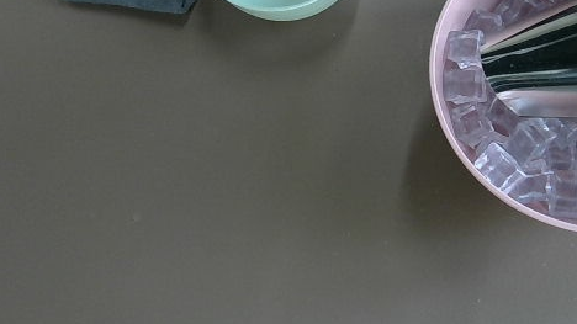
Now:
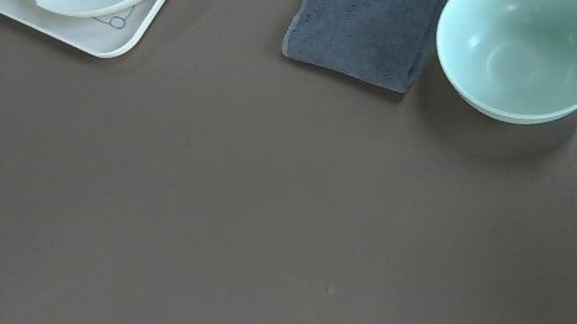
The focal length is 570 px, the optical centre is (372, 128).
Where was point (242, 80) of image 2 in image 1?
[22, 32]
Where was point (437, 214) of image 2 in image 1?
[231, 124]
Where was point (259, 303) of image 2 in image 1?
[68, 245]
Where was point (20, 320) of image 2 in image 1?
out of view
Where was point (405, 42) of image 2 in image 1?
out of view
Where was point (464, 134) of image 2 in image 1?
[249, 43]
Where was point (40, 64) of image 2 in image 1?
out of view
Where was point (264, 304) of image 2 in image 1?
[73, 245]
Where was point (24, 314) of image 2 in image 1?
out of view
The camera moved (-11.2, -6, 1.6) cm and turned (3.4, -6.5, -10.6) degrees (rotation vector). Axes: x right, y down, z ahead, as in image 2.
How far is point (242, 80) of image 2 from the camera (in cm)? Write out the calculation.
In image 1: (22, 32)
Lens distortion: small
With the camera's turn undone = (22, 32) rotated by (-3.4, 6.5, 10.6) degrees = (127, 18)
Parallax in x = 127 - 242 = -115 px
Pixels from centre = 127 - 372 = -245 px
Depth = (focal length * move right - pixels from centre * move ahead) / parallax = (570 * (-11.2) - (-245) * 1.6) / (-115) = (-6384 - (-392)) / (-115) = -5992 / (-115) = 52.1 cm
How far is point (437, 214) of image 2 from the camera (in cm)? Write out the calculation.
In image 1: (231, 124)
Lens distortion: small
With the camera's turn undone = (231, 124) rotated by (-3.4, 6.5, 10.6) degrees = (298, 138)
Parallax in x = 298 - 437 = -139 px
Pixels from centre = 298 - 372 = -74 px
Depth = (focal length * move right - pixels from centre * move ahead) / parallax = (570 * (-11.2) - (-74) * 1.6) / (-139) = (-6384 - (-118.4)) / (-139) = -6265.6 / (-139) = 45.1 cm
